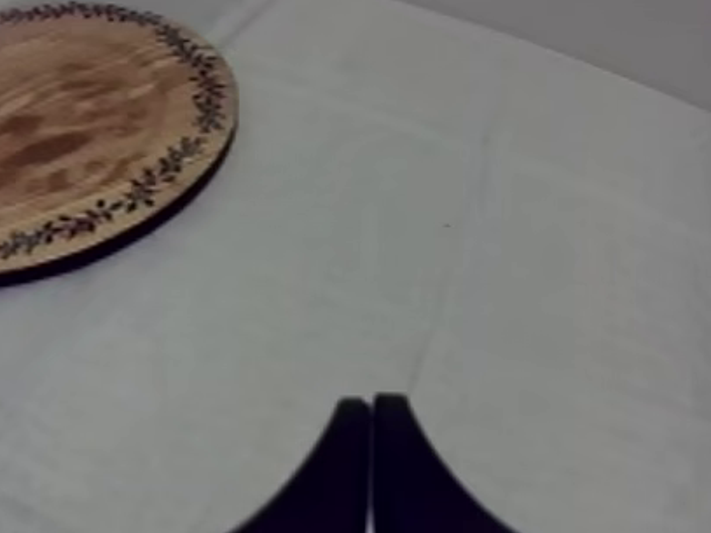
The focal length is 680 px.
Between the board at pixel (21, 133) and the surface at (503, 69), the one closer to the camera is the board at pixel (21, 133).
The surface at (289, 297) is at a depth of 34.0 cm.
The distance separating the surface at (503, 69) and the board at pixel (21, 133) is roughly 38.2 cm.
